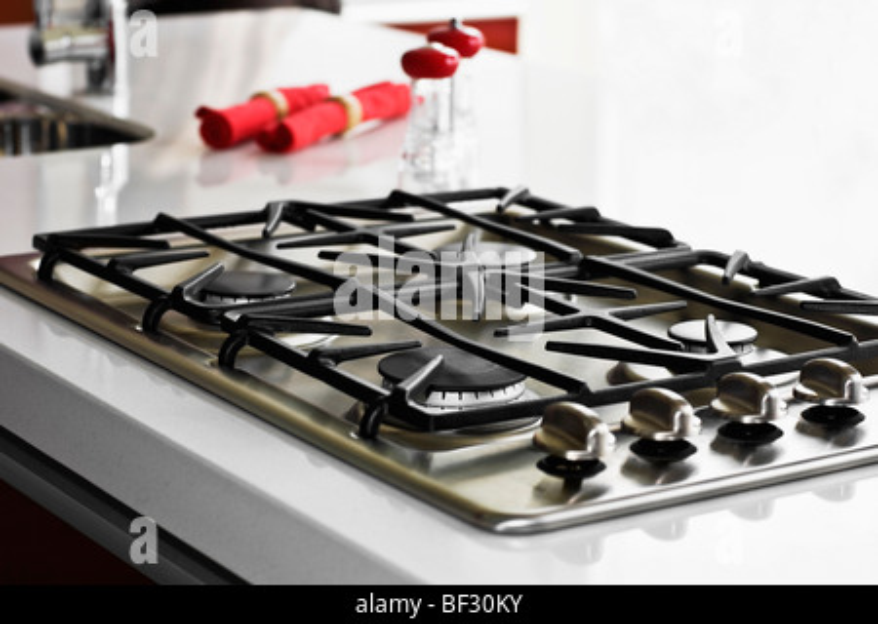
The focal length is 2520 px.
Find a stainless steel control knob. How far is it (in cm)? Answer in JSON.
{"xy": [574, 433], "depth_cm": 141.7}
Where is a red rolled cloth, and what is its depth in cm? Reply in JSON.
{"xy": [336, 116], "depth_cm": 246.8}
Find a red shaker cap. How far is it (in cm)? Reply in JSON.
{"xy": [432, 61], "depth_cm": 222.5}
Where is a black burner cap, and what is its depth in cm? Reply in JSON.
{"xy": [449, 369], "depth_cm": 154.6}
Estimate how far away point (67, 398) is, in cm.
160.8
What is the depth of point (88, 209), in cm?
212.4
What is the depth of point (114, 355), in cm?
167.1
